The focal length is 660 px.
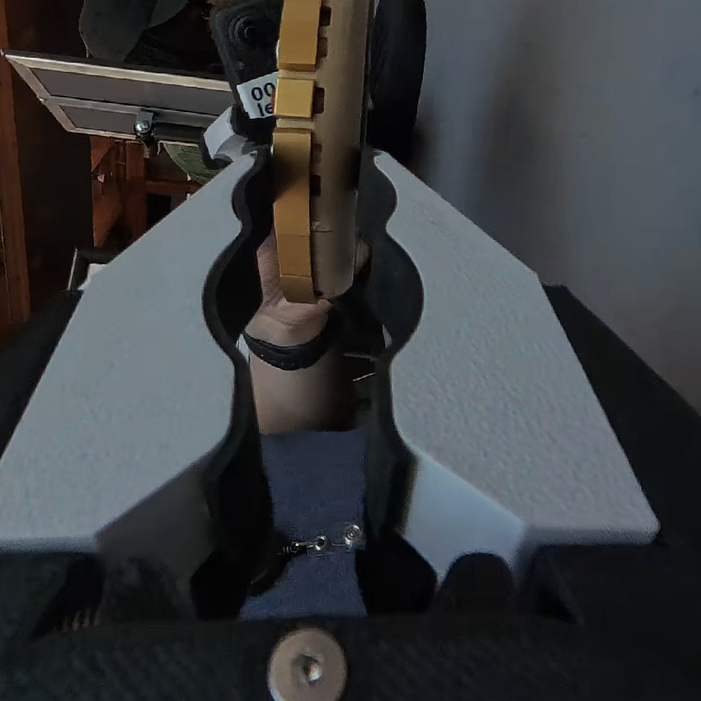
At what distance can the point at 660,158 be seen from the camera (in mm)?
132

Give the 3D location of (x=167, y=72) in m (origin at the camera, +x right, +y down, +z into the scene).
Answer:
(-0.224, -0.346, 0.750)

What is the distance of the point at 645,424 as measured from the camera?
7.9cm

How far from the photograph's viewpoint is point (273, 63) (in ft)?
1.260

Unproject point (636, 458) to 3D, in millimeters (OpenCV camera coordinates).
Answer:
(30, 10, 76)

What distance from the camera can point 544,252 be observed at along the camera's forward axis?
18.9cm

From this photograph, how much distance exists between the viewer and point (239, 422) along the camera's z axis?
0.254ft

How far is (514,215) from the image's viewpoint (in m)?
0.213

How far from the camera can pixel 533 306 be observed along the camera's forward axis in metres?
0.093

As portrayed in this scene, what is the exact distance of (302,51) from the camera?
0.410 ft

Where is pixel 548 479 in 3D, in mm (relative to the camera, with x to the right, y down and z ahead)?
(20, 12, 74)

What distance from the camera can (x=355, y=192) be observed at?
0.481ft
